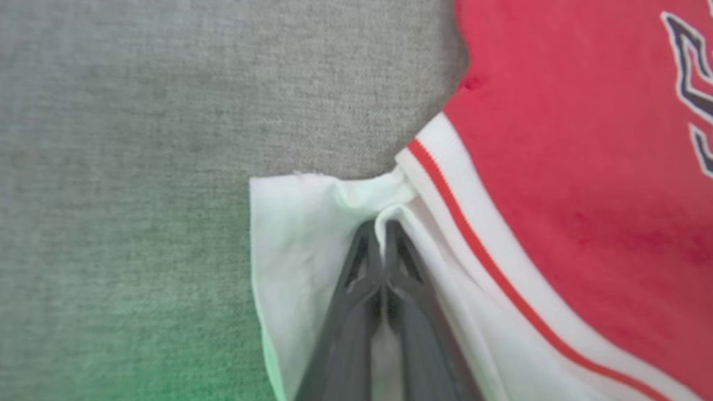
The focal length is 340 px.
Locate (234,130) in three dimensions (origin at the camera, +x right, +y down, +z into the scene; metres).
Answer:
(-0.031, -0.018, 0.088)

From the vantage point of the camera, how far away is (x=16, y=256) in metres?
0.080

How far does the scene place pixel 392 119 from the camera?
0.305 feet

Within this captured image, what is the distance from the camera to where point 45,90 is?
0.084 m

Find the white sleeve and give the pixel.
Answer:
(294, 237)

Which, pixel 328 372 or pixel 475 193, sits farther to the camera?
pixel 475 193

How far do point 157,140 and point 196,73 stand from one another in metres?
0.020

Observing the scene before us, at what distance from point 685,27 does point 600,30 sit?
44mm

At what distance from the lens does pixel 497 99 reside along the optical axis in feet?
0.336

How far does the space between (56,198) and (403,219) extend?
0.083m

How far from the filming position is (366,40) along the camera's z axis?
95 mm

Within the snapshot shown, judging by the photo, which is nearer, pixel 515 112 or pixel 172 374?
pixel 172 374

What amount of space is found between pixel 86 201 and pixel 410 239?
7.8cm

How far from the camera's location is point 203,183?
0.086 m

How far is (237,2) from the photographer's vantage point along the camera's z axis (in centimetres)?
9.2

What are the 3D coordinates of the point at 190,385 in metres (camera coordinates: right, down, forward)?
(-0.038, 0.043, 0.082)

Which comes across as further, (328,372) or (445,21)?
(445,21)

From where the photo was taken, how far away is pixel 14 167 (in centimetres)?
8.2
